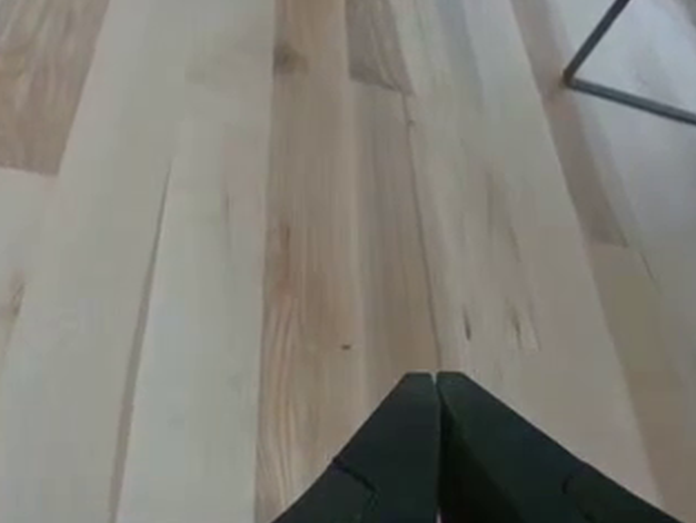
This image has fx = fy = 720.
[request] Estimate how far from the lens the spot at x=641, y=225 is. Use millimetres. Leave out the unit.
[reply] 415
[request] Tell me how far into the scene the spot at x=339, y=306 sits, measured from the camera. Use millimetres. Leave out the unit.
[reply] 304
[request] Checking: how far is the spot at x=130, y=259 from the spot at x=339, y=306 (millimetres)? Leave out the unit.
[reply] 86
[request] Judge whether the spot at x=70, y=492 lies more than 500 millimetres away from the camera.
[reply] No
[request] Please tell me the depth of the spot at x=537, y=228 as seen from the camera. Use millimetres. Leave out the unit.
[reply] 381
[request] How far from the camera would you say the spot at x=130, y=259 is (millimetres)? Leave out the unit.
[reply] 285
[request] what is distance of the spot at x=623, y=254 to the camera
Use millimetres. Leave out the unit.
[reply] 392
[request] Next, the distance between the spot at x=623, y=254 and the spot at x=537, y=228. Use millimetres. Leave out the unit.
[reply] 54
